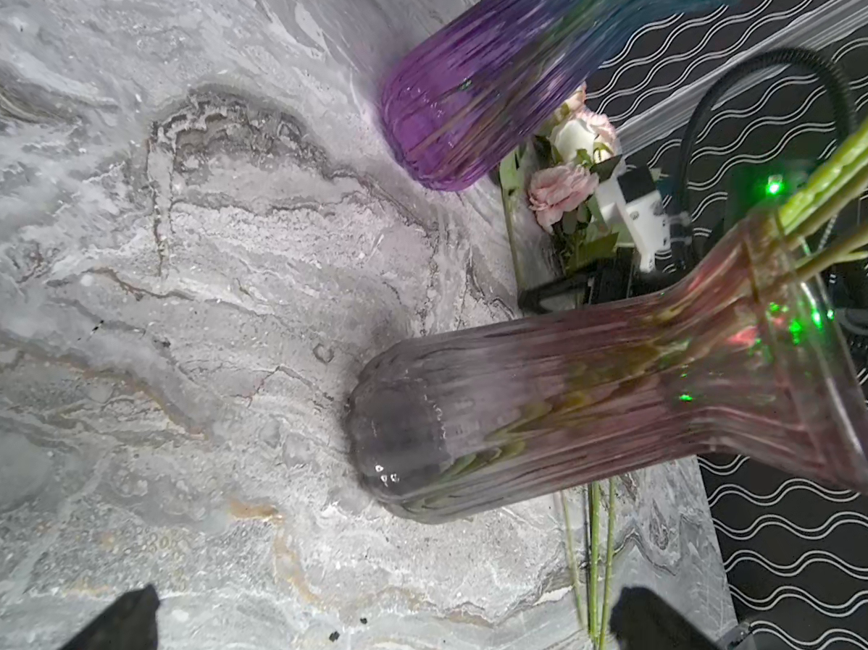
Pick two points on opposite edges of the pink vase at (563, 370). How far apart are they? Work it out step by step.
Actual size ≈ 20.6 cm
Edge pixels: (359, 383), (847, 353)
Size in the image = √((847 − 359)² + (383 − 353)²) = 489 px
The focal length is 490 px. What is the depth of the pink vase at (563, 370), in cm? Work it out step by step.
Distance from the camera = focal length × actual size / size in the image = 490 × 20.6 / 489 = 20.6 cm
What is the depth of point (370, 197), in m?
0.353
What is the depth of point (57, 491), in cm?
18.4
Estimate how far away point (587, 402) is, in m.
0.194
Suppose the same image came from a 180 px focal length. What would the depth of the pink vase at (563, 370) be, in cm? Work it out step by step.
Distance from the camera = focal length × actual size / size in the image = 180 × 20.6 / 489 = 7.6 cm
